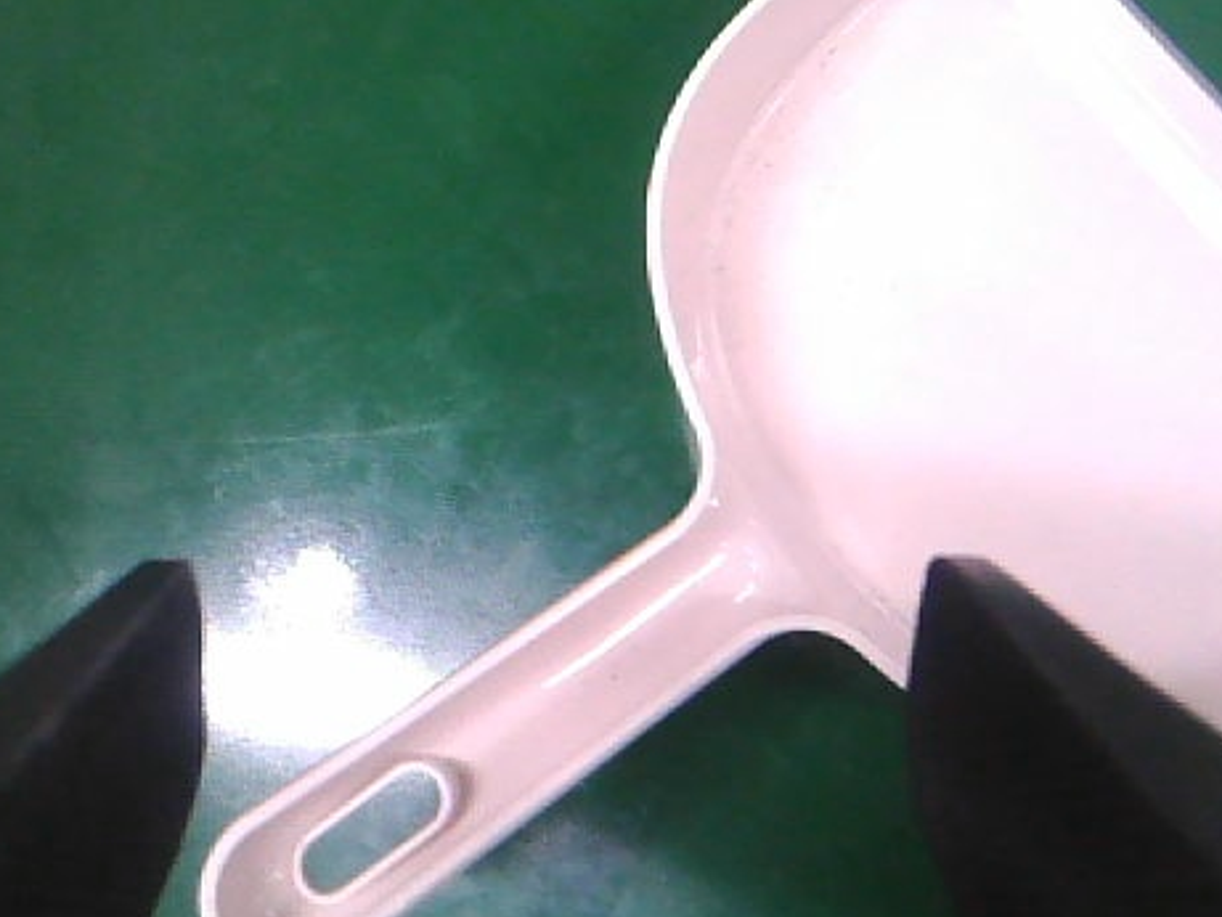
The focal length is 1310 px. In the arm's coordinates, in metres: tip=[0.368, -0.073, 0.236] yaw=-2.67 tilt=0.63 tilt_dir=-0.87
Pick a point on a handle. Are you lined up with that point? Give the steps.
Handle: pixel (507, 732)
Going straight down, the gripper lands at: (670, 633)
Error right in the image ≈ -0.032 m
Error up in the image ≈ -0.019 m
Image right, in the arm's axes = (cos(yaw), sin(yaw)) = (cos(-2.67), sin(-2.67)) = (-0.891, -0.454)
Image up, in the arm's axes = (-sin(yaw), cos(yaw)) = (0.454, -0.891)
Move = error right × image right + error up × image up = -0.032 × (-0.891, -0.454) + (-0.019) × (0.454, -0.891) = (0.020, 0.031) m
Target = tip + move = (0.368, -0.073) + (0.020, 0.031) = (0.388, -0.042) m
Length of the move = √(0.020² + 0.031²) = 0.037 m
Lined up (within 0.02 m)? 0.037 ≥ 0.02, so no
